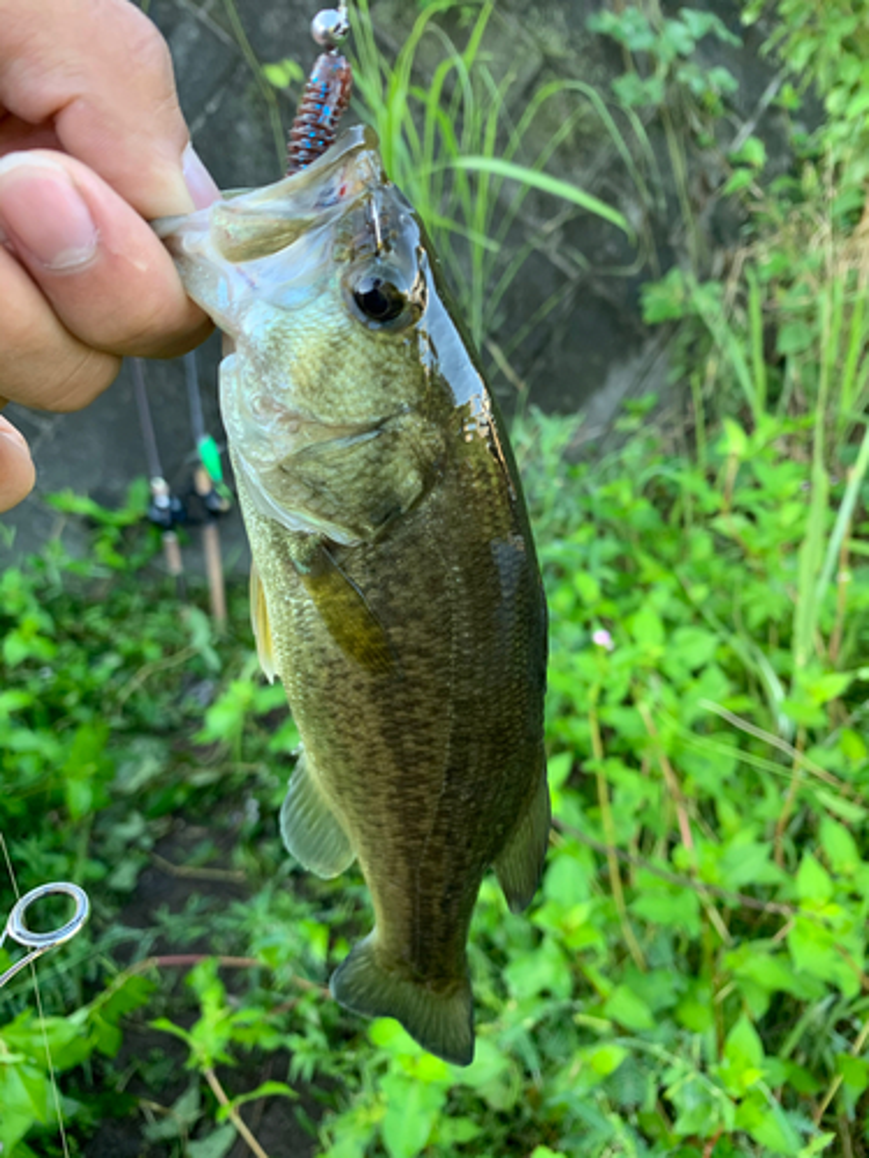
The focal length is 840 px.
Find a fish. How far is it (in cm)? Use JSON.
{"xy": [381, 566], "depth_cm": 20.2}
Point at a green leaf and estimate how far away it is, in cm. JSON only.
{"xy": [545, 186], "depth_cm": 41.7}
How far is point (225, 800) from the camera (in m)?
0.448
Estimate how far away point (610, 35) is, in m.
0.580
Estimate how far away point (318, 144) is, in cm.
18.9
